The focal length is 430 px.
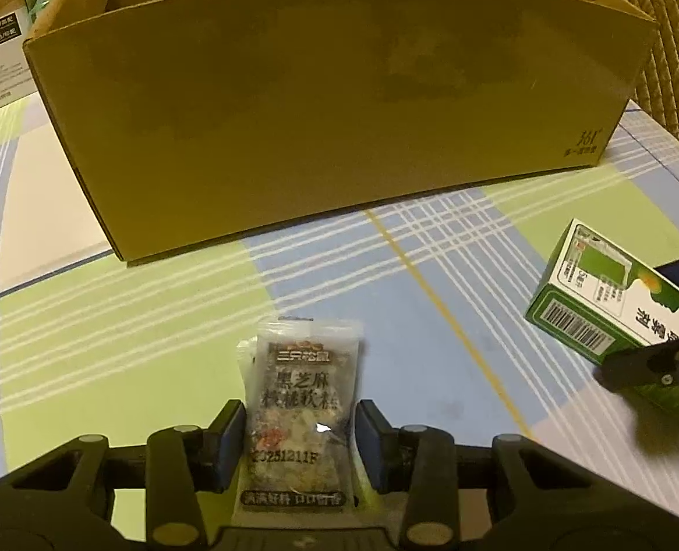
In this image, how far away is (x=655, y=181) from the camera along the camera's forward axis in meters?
0.296

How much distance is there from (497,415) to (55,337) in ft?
0.694

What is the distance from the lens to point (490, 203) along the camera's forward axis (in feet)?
0.838

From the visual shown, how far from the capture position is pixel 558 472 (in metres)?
0.076

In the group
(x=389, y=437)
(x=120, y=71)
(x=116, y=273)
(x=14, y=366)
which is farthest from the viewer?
(x=116, y=273)

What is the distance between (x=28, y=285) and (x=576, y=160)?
0.362 m

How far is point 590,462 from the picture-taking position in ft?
0.527

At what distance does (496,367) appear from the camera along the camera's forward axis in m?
0.189

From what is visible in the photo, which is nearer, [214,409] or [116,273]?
[214,409]

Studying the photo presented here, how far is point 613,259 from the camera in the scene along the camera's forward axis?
19.1cm

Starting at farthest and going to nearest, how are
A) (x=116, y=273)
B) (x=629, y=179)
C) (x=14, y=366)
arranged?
(x=629, y=179), (x=116, y=273), (x=14, y=366)

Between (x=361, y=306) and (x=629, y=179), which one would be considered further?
(x=629, y=179)

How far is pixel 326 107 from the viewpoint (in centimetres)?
17.7

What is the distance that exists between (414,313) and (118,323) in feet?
0.465

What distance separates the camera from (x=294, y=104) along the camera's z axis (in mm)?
170

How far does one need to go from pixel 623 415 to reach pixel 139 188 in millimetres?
251

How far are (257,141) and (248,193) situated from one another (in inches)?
1.20

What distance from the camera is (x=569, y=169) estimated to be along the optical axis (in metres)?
0.287

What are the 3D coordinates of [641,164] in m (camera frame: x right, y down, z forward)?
(0.266, -0.102, 0.308)

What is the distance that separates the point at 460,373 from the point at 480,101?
5.26 inches

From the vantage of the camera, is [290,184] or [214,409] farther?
[290,184]

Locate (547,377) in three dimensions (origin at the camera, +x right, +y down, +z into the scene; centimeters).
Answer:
(9.9, 4.6, 18.6)

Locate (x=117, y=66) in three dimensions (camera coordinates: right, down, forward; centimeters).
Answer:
(-7.5, -7.5, 12.6)
